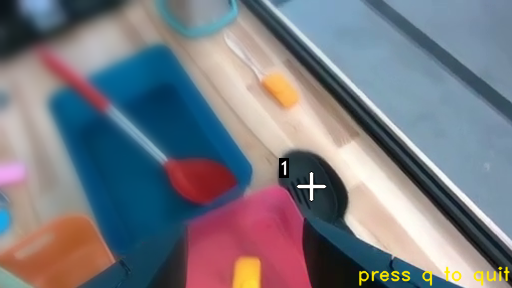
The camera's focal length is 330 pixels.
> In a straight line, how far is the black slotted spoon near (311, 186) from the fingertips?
0.326m.
